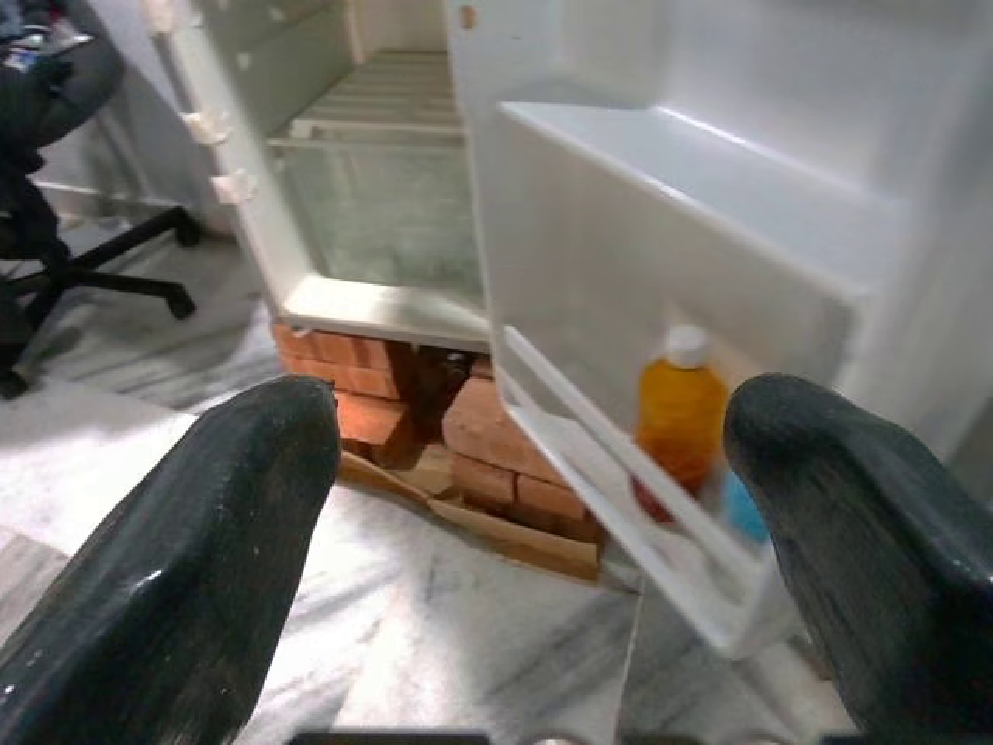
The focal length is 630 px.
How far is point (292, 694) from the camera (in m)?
0.774
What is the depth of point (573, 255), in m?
0.555
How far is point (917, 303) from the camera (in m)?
0.262
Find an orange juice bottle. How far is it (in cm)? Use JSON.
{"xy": [680, 396], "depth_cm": 48.0}
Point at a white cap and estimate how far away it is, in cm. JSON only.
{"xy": [688, 345], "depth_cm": 46.5}
